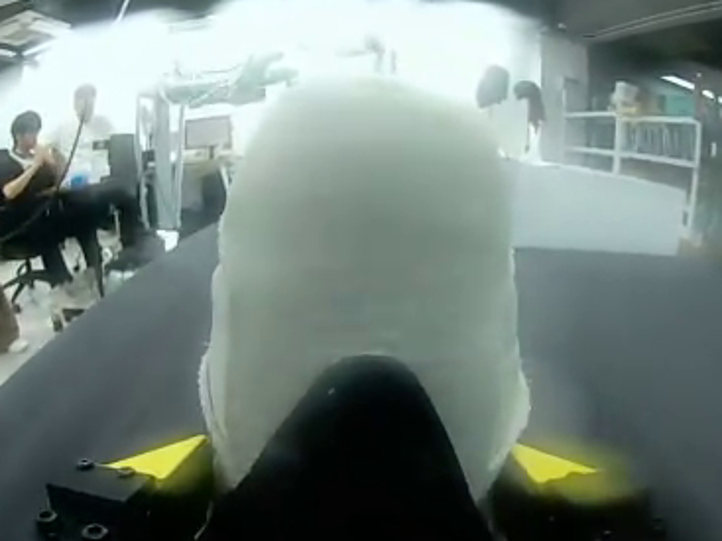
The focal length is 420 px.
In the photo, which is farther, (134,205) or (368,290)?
(134,205)

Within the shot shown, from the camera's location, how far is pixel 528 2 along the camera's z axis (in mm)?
3939

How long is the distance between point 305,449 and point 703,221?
364.9 cm

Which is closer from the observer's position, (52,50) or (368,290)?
(368,290)

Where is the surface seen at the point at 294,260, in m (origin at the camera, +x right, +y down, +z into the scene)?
(-0.014, -0.002, 0.086)

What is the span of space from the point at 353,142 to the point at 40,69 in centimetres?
581.5

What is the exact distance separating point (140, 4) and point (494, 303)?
532.5 cm

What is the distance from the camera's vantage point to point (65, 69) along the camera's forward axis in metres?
3.621

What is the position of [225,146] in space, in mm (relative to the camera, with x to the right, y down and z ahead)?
(-1475, -1372, 4248)

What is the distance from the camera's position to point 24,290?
233.1cm

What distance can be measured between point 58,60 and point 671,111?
645.6 cm

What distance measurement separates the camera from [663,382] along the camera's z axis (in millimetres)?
178

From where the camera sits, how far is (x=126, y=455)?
5.10 inches

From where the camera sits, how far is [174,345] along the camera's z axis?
0.714ft

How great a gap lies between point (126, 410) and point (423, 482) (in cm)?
14.6

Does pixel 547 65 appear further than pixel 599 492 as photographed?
Yes

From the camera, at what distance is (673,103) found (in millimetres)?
2546

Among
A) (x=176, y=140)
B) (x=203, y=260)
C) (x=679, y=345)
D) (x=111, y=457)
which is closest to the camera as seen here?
(x=111, y=457)

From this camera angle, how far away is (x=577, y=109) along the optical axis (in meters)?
4.329

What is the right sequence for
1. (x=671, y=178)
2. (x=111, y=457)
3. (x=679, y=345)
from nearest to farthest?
1. (x=111, y=457)
2. (x=679, y=345)
3. (x=671, y=178)

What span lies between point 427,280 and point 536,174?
0.408 metres

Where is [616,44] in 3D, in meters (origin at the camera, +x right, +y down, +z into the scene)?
(2.996, -2.726, 3.683)

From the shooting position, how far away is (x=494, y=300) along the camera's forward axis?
8.9 centimetres
